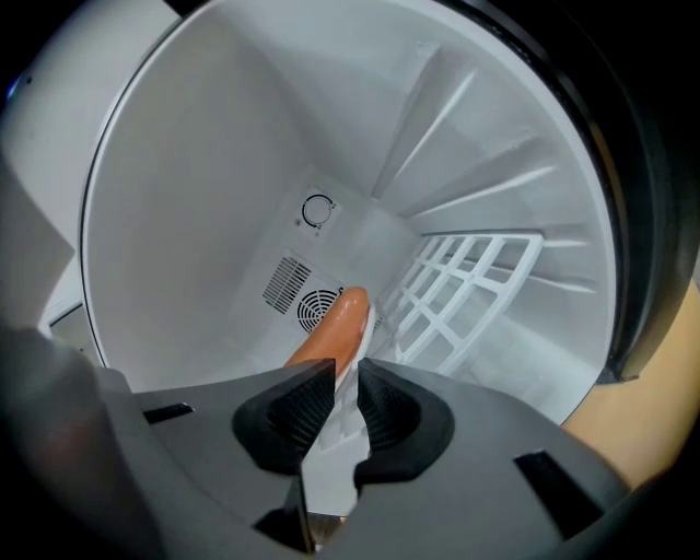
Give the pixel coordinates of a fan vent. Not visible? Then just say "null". <312, 306>
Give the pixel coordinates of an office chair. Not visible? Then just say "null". null
